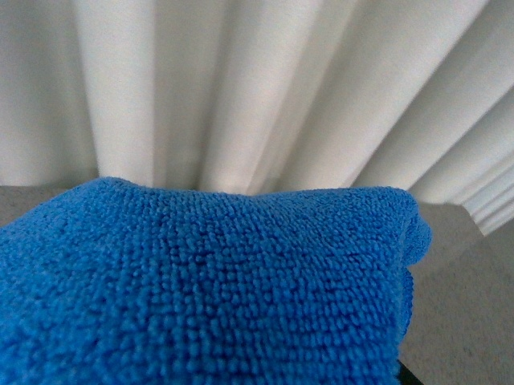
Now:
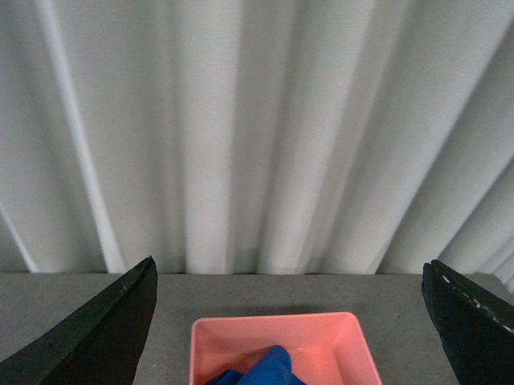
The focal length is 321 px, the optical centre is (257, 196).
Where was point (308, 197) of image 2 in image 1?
[277, 82]
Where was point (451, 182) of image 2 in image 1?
[461, 83]
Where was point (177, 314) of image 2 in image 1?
hidden
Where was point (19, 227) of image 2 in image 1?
out of view
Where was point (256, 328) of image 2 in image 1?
hidden
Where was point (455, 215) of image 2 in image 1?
[453, 129]
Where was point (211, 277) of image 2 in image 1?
hidden
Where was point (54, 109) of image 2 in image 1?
out of view
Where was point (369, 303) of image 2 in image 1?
hidden
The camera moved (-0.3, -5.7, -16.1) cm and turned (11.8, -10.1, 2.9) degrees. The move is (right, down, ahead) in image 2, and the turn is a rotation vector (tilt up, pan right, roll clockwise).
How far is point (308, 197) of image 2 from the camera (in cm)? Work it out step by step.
Match in image 1: (277, 82)
Lens distortion: small
With the camera's turn undone = (277, 82) rotated by (-11.8, 10.1, -2.9) degrees = (329, 148)
Parallax in y = 148 − 197 = -49 px
Pixels from centre = 148 − 196 = -48 px
Depth = (focal length × move down − pixels from centre × move ahead) / parallax = (321 × (-5.7) − (-48) × (-16.1)) / (-49) = (-1829.7 − 772.8) / (-49) = -2602.5 / (-49) = 53.1 cm
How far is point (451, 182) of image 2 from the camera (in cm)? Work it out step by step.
Match in image 1: (461, 83)
Lens distortion: small
With the camera's turn undone = (461, 83) rotated by (-11.8, 10.1, -2.9) degrees = (531, 131)
Parallax in x = 531 − 451 = 80 px
Pixels from centre = 531 − 257 = 274 px
Depth = (focal length × move right − pixels from centre × move ahead) / parallax = (321 × (-0.3) − 274 × (-16.1)) / 80 = (-96.3 − (-4411.4)) / 80 = 4315.1 / 80 = 53.9 cm
